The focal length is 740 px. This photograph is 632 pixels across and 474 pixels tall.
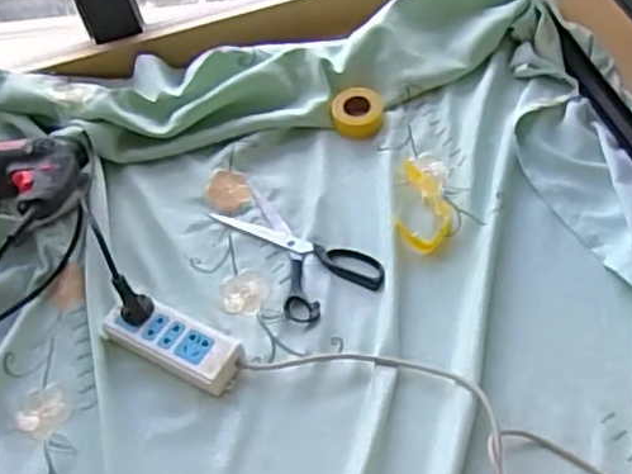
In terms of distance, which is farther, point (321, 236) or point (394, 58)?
point (394, 58)

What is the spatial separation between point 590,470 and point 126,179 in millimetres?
664

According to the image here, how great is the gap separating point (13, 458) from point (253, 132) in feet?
1.58

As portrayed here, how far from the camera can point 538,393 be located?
29.20 inches

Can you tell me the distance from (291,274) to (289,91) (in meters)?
0.28

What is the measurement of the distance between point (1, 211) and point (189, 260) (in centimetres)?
26.2

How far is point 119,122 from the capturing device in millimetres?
1015

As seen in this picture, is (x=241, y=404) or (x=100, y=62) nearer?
(x=241, y=404)

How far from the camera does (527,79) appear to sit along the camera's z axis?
991 mm

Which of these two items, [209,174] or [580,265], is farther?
[209,174]

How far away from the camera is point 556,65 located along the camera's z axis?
0.97 m

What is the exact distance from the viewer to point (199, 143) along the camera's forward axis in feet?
3.30

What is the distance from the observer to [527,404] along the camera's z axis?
736mm

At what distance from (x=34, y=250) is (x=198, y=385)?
11.46 inches

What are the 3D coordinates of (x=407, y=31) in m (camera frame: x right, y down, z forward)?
(0.127, -0.285, 1.017)

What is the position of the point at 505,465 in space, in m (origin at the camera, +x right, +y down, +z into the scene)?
(0.178, 0.214, 0.679)

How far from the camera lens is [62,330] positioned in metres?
0.87

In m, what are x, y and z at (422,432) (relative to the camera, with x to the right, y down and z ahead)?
(0.107, 0.196, 0.733)

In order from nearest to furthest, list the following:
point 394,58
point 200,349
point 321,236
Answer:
point 200,349 < point 321,236 < point 394,58

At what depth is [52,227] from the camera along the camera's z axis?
3.137ft

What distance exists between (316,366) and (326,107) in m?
0.37

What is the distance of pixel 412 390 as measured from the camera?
758mm

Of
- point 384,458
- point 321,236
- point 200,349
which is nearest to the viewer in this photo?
point 384,458
